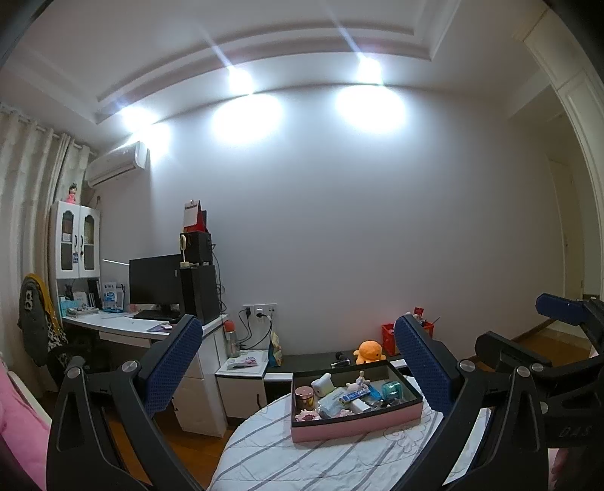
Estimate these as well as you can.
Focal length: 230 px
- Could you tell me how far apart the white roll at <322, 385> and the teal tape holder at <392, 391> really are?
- Approx. 0.6 feet
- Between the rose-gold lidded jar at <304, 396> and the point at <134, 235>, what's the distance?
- Approx. 6.4 feet
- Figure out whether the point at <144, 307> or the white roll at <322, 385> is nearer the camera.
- The white roll at <322, 385>
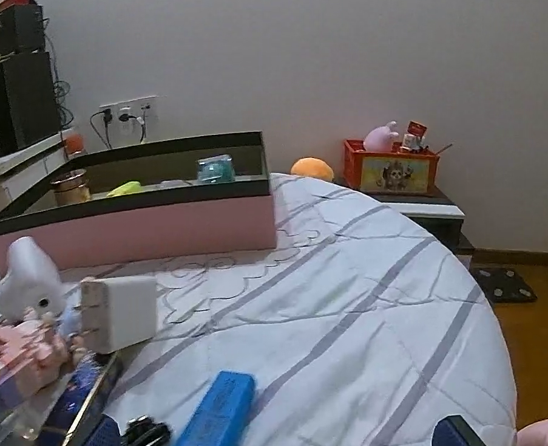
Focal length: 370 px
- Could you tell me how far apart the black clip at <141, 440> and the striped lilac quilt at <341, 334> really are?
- Approx. 0.4 feet
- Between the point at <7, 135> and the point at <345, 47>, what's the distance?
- Approx. 4.1 feet
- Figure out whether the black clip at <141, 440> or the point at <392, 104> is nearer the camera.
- The black clip at <141, 440>
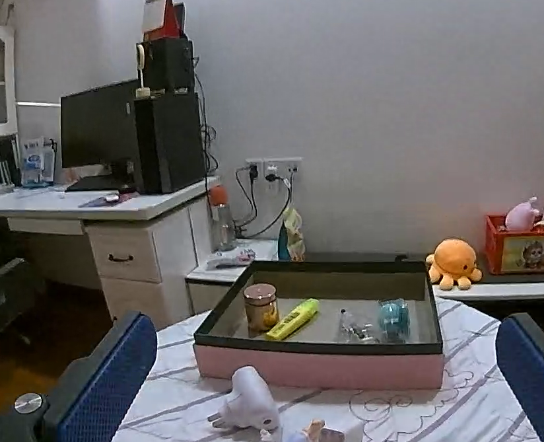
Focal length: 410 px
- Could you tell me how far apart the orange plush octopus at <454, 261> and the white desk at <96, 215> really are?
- Approx. 4.0 feet
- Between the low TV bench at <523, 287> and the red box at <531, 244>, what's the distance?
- Approx. 0.5 feet
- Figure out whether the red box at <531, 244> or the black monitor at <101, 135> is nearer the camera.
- The red box
